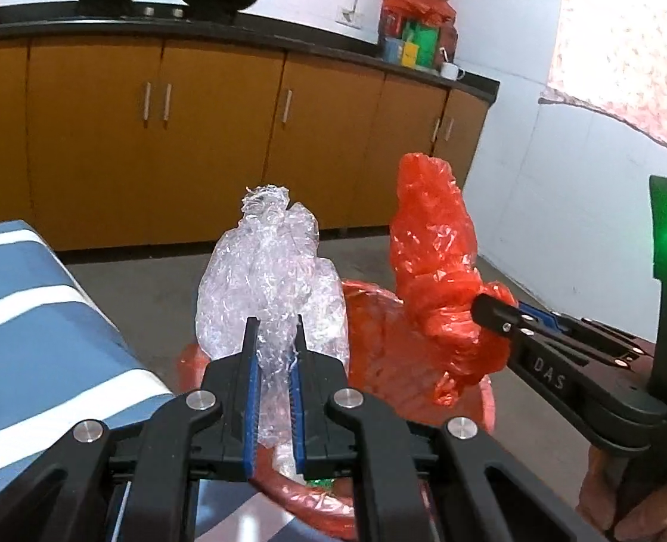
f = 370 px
Now determine: the counter at pixel (56, 325) or the surface at (365, 231), which is farther from the camera? Answer in a sentence.
=> The surface at (365, 231) is further.
I'd like to know the distance between the surface at (291, 43) and the counter at pixel (56, 325). Tell me briefly.
=> ~101.3 centimeters
Report the depth value at the surface at (492, 406). Answer in a sentence.
=> The camera is 30.7 centimeters from the surface at (492, 406).
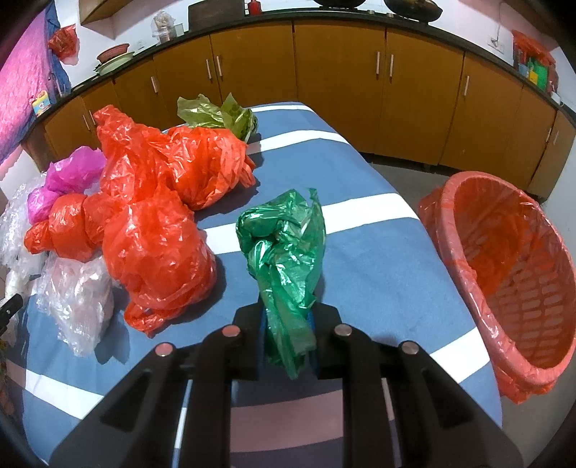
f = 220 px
Now determine: the striped blue table at pixel (378, 259) or the surface at (275, 173), which is farther from the camera? Answer in a sentence.
=> The surface at (275, 173) is further.
I'd like to know the distance between the striped blue table at pixel (378, 259) and the crumpled green plastic bag at pixel (284, 248). Tell me briefly.
=> ~7.2 centimeters
Report the depth value at the crumpled green plastic bag at pixel (284, 248). Answer in a sentence.
=> The camera is 10.5 centimeters from the crumpled green plastic bag at pixel (284, 248).
